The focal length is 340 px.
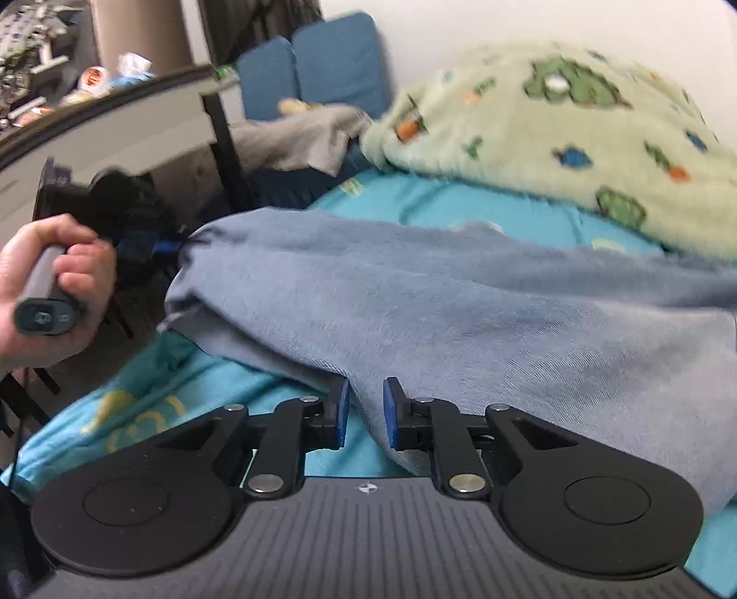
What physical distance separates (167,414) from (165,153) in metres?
0.591

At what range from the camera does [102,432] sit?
191mm

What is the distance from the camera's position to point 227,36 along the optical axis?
1265mm

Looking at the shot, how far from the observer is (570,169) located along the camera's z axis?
0.383 m

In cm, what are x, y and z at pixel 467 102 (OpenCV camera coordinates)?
(16.9, -34.7, 51.1)

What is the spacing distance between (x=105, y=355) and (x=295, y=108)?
1.192 metres

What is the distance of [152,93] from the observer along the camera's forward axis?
0.486 m

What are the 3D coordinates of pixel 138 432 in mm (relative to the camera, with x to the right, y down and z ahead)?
(-171, 98, 197)

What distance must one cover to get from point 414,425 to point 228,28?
1.986 m

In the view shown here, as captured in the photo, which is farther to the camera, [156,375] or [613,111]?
[613,111]

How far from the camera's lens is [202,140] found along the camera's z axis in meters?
0.630

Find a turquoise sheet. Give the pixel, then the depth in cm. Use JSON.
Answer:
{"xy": [442, 202], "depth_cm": 46.7}

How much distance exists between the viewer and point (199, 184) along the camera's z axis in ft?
3.153

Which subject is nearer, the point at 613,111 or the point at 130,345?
the point at 613,111

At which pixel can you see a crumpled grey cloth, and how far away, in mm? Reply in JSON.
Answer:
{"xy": [299, 138], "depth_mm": 817}

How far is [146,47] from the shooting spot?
1.079 meters

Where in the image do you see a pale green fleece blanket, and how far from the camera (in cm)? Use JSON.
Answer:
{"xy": [552, 133], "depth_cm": 41.2}

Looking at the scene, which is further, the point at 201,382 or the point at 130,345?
the point at 130,345

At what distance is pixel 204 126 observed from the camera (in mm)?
621

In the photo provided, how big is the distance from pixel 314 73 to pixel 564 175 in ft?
3.408
